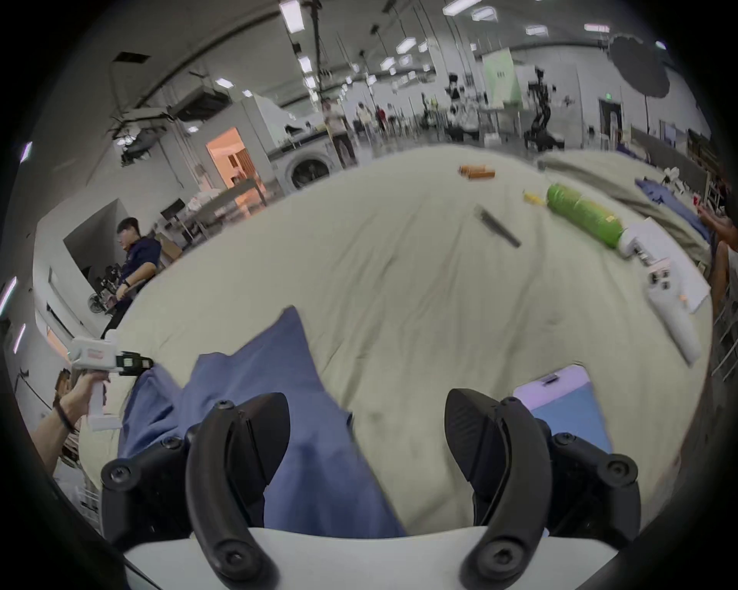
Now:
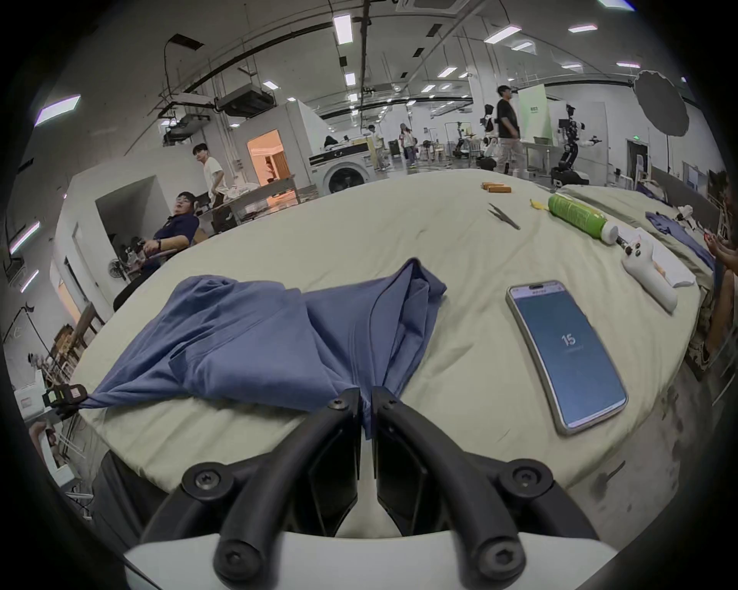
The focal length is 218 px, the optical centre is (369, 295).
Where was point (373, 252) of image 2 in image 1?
[329, 309]
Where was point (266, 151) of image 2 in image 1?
[228, 150]
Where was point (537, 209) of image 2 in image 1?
[532, 204]
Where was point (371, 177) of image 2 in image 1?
[336, 165]
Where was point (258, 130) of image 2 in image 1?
[217, 130]
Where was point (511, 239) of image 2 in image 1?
[511, 269]
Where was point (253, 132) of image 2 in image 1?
[211, 133]
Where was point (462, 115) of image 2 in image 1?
[425, 86]
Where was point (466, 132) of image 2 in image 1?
[432, 103]
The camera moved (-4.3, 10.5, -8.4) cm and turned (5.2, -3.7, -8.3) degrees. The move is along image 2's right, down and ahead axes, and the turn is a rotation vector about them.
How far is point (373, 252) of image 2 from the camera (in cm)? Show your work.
In image 1: (329, 309)
Lens distortion: small
Without the rotation = (329, 309) rotated by (-5.2, 3.7, 8.3) degrees = (340, 324)
Disparity in y = 324 - 252 = 72 px
Pixels from centre = 324 - 295 = 29 px
Depth = (focal length × move down - pixels from centre × move ahead) / disparity = (218 × 10.5 - 29 × (-8.4)) / 72 = (2289 - (-243.6)) / 72 = 2532.6 / 72 = 35.2 cm
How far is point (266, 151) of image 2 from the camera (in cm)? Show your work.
In image 1: (228, 150)
Lens distortion: too large to triangulate
Depth ≈ 551.8 cm
